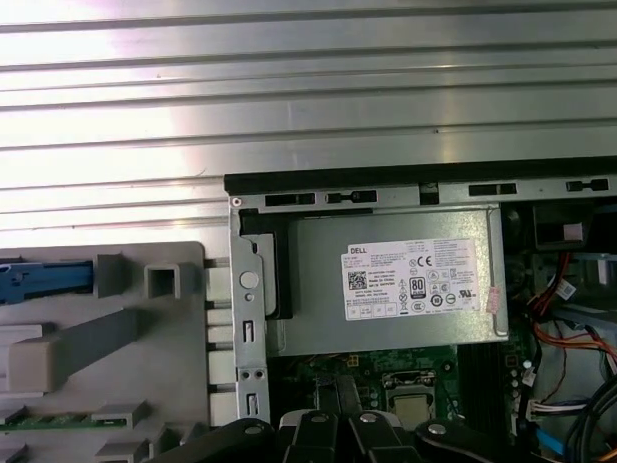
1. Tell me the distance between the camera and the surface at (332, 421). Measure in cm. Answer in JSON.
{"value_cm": 11.0}
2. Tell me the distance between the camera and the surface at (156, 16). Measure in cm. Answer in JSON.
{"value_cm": 38.6}
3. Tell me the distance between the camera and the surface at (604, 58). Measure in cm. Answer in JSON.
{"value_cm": 38.8}
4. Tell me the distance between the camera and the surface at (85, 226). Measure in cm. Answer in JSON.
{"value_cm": 37.9}
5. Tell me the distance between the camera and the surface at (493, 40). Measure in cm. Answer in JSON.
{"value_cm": 38.9}
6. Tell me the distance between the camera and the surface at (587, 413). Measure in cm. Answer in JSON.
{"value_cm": 30.1}
